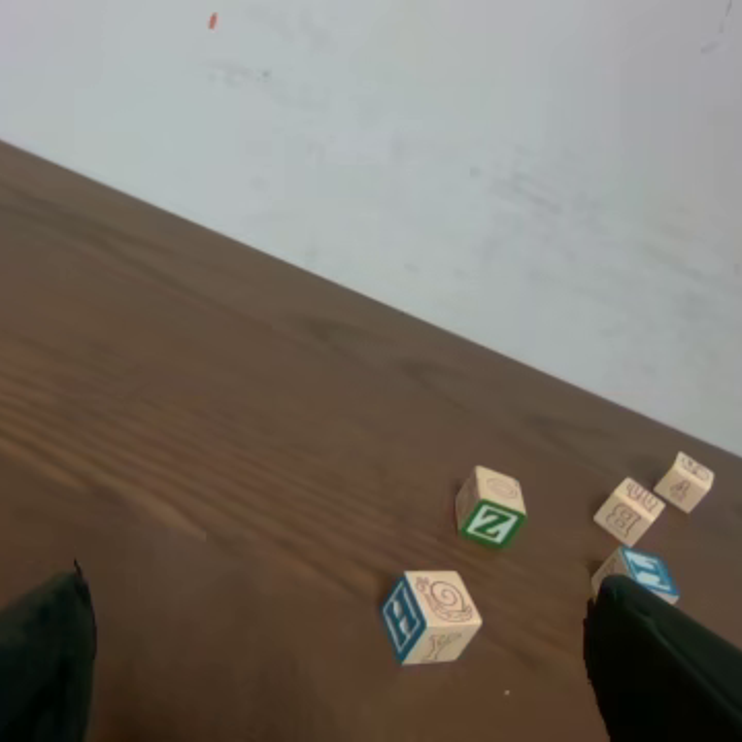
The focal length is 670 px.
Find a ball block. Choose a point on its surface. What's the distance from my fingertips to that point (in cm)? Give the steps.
Where the fingertips would meet: at (337, 608), depth ≈ 9.5 cm
Ball block: at (629, 514), depth ≈ 43.5 cm
Forward = object depth - fingertip depth = 43.5 - 9.5 = 34.0 cm
Right of the fingertips ≈ 18.7 cm
Down from the fingertips ≈ 5.9 cm
Total distance = sqrt(forward^2 + right^2 + down^2) = sqrt(34.0^2 + 18.7^2 + 5.9^2) = 39.2 cm
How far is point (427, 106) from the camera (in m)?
0.53
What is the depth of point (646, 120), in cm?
50.8
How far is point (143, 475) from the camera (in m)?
0.33
